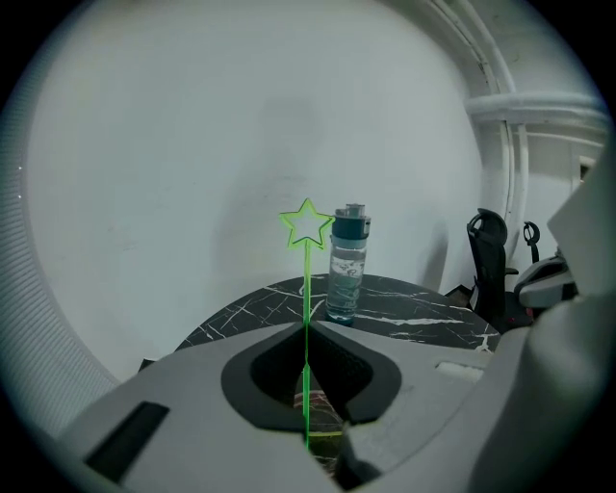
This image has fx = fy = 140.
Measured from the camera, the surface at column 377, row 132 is 52.8 cm away.
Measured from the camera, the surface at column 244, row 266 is 54.4 cm away.
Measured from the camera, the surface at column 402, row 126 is 54.6 cm away.
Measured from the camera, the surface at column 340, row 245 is 25.5 cm away.
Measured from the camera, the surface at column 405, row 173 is 63.9 cm away.
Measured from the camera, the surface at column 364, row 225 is 23.3 cm away.
